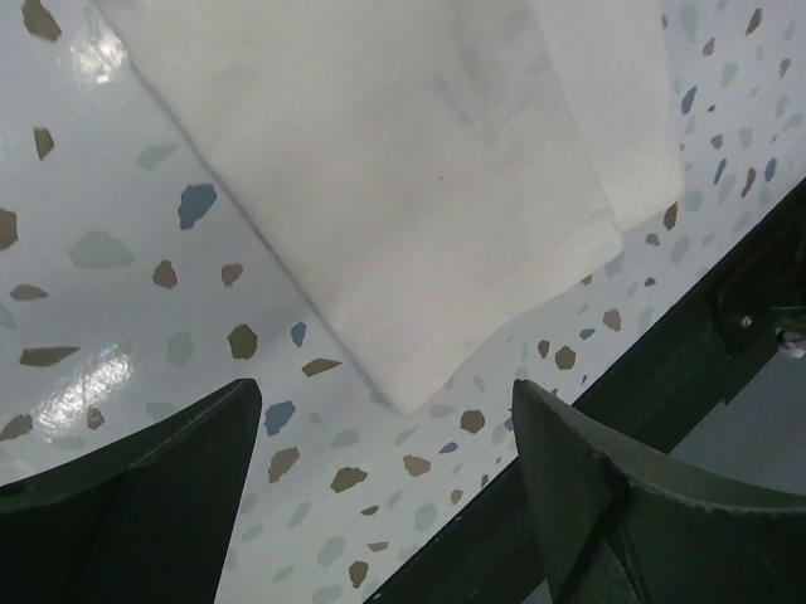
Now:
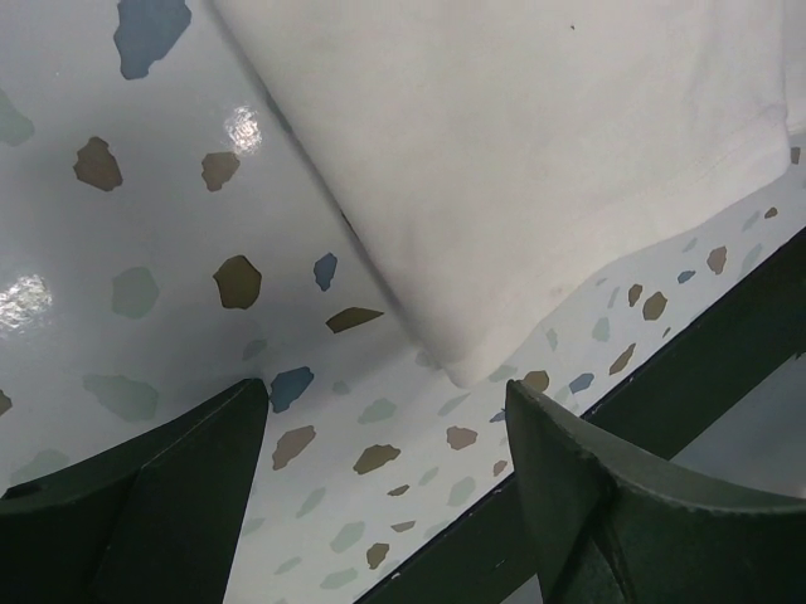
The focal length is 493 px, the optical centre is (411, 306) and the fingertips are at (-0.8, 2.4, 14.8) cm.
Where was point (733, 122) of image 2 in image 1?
[571, 223]
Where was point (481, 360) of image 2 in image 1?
[415, 394]
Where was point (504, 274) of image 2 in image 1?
[425, 332]
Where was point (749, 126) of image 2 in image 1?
[585, 225]
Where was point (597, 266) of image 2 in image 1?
[497, 324]
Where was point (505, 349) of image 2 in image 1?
[433, 386]
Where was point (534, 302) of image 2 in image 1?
[452, 351]
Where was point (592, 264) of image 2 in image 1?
[493, 323]
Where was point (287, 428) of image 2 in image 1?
[278, 448]
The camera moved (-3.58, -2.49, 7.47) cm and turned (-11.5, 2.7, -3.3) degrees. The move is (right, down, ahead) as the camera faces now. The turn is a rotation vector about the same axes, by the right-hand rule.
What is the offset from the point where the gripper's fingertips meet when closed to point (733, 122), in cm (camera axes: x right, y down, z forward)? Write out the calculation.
In image 1: (571, 223)
Lens distortion: small
With the camera's turn undone = (571, 223) rotated by (11.5, -2.7, 3.3) degrees = (561, 128)
Disparity in x = 561 - 733 = -172 px
Pixels from centre = 561 - 411 = 150 px
Depth = (focal length · move right - pixels from centre · move ahead) / disparity = (493 · (-3.58) - 150 · 7.47) / (-172) = (-1764.94 - 1120.5) / (-172) = -2885.44 / (-172) = 16.8 cm
Right of the camera ≈ 11.2 cm
Down from the camera ≈ -6.3 cm
Offset = (right, down, depth) - fingertips = (11.2, -6.3, 16.8) - (-0.8, 2.4, 14.8) = (12.0, -8.7, 2.0) cm
Between the fingers? no
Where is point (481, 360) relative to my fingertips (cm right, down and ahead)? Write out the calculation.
In image 1: (415, 394)
Lens distortion: small
With the camera's turn undone = (415, 394) rotated by (11.5, -2.7, 3.3) degrees = (390, 294)
Disparity in x = 390 - 481 = -91 px
Pixels from centre = 390 - 411 = -21 px
Depth = (focal length · move right - pixels from centre · move ahead) / disparity = (493 · (-3.58) - (-21) · 7.47) / (-91) = (-1764.94 - (-156.87)) / (-91) = -1608.07 / (-91) = 17.7 cm
Right of the camera = (x - centre x) · depth / focal length = (481 - 411) · 17.7 / 493 = 2.5 cm
Down from the camera = (y - centre y) · depth / focal length = (360 - 306) · 17.7 / 493 = 1.9 cm
Offset = (right, down, depth) - fingertips = (2.5, 1.9, 17.7) - (-0.8, 2.4, 14.8) = (3.3, -0.5, 2.9) cm
Between the fingers? no
